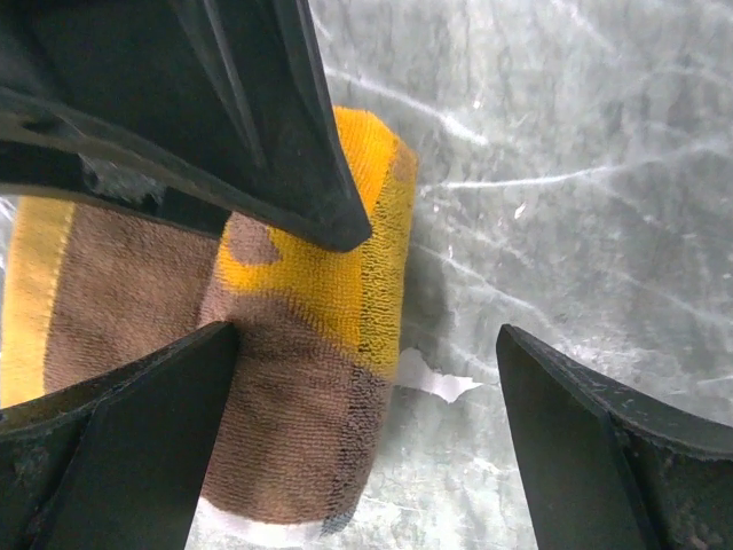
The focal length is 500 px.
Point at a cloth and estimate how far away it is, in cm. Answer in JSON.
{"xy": [117, 281], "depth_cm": 16.5}
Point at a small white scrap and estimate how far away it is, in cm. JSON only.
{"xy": [417, 377], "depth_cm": 19.9}
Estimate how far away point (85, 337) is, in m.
0.163
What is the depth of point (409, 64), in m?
0.200
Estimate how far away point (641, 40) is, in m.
0.192
